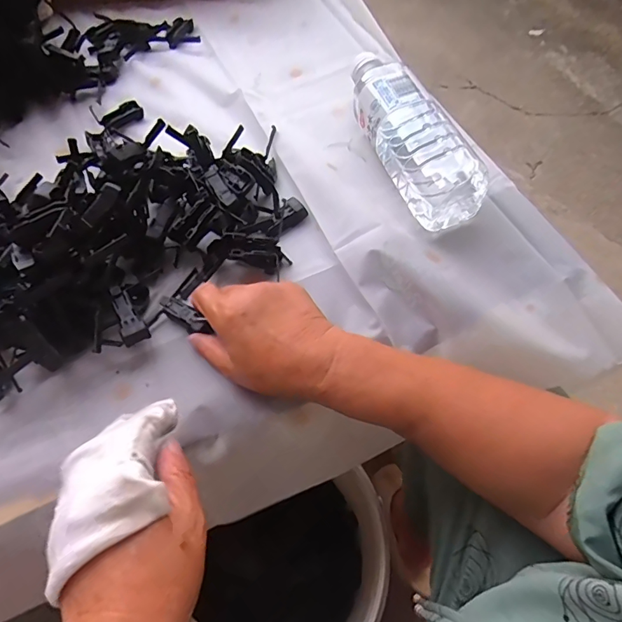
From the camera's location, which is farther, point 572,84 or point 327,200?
point 572,84

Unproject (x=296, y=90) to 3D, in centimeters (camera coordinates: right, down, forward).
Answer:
(-1.6, -25.3, 50.9)

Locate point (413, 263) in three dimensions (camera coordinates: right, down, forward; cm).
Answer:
(8.4, -3.9, 36.6)

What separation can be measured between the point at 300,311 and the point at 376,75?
0.834 ft

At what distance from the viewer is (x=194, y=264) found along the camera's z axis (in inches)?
15.57

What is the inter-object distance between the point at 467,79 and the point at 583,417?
1.296 meters

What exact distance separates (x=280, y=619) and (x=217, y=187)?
49.7 cm

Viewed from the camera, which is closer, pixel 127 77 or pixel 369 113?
pixel 369 113

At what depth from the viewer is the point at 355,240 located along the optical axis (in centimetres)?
38.2

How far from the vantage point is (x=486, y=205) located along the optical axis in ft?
1.313

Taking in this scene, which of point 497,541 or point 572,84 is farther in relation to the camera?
point 572,84

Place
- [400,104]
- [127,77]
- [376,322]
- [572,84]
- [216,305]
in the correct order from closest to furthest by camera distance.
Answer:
[216,305] < [376,322] < [400,104] < [127,77] < [572,84]

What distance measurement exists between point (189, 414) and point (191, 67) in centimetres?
42.5

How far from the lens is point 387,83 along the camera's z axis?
1.339 feet

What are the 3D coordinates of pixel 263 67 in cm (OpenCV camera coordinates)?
(-5.6, -29.1, 52.9)

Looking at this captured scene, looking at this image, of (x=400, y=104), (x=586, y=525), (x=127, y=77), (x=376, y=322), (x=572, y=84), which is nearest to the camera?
(x=586, y=525)

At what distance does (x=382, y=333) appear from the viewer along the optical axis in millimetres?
351

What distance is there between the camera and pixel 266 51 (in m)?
0.540

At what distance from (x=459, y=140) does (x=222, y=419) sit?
0.992 feet

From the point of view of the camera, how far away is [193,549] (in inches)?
9.02

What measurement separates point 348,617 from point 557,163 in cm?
115.9

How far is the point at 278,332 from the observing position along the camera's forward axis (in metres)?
0.303

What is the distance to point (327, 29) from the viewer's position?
21.61 inches
